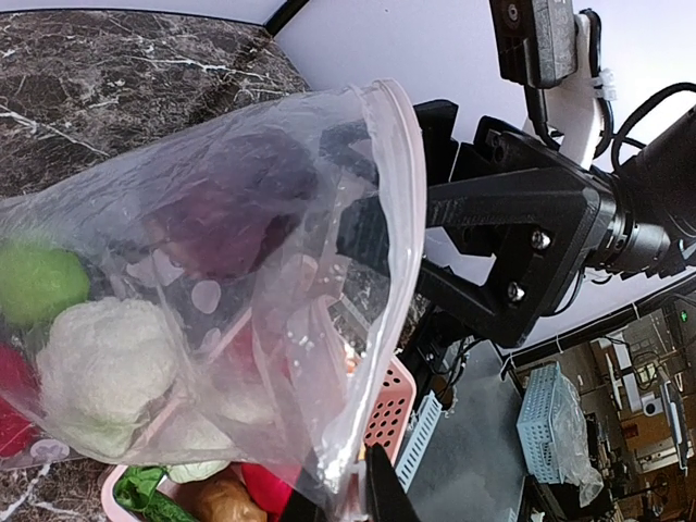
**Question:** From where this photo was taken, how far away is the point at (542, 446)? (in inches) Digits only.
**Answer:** 26.7

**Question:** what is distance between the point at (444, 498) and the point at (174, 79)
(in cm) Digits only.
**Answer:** 74.3

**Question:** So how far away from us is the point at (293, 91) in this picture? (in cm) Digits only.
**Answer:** 68.4

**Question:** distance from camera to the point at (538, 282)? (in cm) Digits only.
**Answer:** 11.4

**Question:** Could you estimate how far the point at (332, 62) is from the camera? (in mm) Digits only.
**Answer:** 778

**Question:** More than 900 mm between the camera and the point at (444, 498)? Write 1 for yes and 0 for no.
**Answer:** 0

